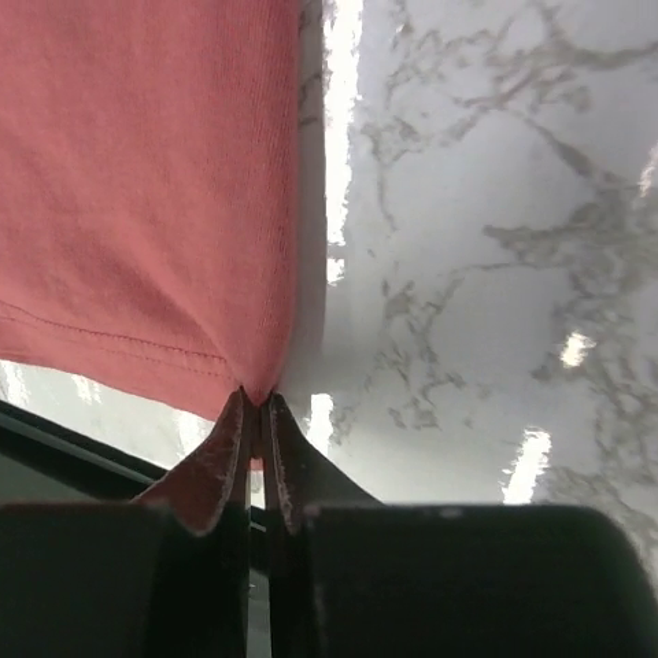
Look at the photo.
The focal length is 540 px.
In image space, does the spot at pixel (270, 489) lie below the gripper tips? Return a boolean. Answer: True
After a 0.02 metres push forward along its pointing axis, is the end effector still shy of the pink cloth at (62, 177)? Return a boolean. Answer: True
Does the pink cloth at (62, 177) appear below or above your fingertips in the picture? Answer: Above
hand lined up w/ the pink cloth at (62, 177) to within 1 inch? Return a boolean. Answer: False
